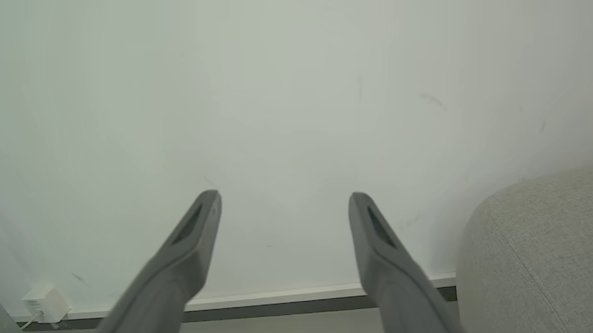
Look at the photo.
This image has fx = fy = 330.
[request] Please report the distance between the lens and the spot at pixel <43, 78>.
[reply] 61.1 cm from the camera.
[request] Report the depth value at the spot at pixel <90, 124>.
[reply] The depth is 63.6 cm.
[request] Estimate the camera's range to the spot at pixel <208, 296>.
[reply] 78.9 cm or so.
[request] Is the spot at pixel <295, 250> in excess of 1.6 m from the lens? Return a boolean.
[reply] false
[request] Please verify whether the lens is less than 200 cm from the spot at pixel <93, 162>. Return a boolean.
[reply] true
